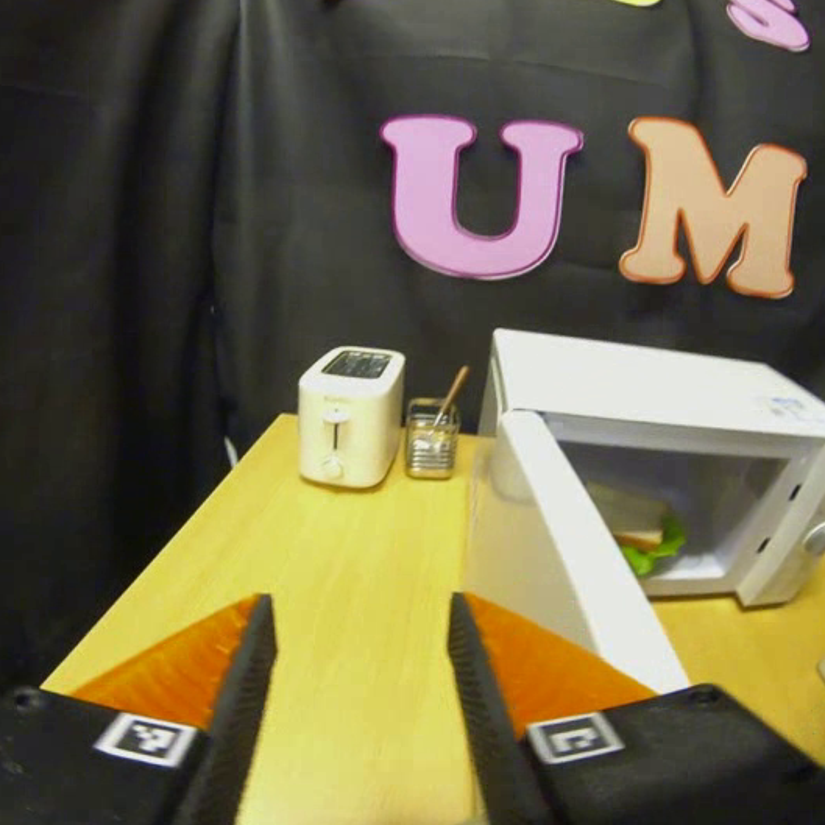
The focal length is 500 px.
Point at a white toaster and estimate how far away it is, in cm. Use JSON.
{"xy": [353, 382], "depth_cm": 61.6}
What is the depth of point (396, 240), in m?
0.762
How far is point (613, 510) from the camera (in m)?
0.469
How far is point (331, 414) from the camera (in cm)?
60.6
